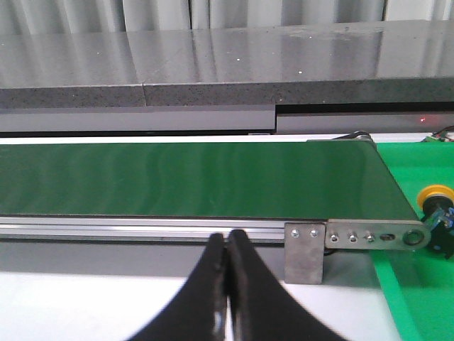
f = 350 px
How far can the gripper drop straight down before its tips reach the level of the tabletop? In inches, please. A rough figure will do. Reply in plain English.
The drop is 7 inches.
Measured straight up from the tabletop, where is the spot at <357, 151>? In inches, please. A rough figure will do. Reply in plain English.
Its height is 3 inches.
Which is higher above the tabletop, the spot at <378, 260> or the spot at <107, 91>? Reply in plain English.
It's the spot at <107, 91>.
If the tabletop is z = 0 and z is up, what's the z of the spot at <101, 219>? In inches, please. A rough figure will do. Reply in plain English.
Its height is 3 inches.
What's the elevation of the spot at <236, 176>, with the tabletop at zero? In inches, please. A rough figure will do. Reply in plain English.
Its height is 3 inches.
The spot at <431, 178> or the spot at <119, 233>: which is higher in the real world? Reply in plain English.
The spot at <119, 233> is higher.
